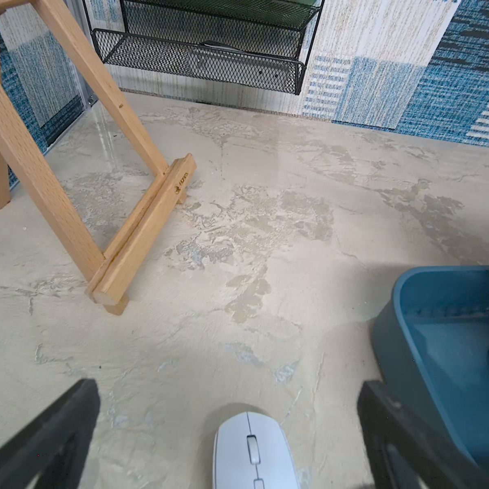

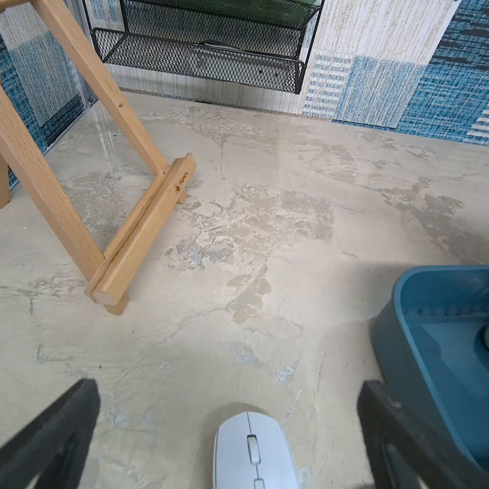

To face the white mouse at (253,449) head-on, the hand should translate 1.5 centimetres to the right and 11.6 centimetres down.
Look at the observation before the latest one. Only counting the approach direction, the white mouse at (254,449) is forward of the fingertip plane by 4.3 centimetres.
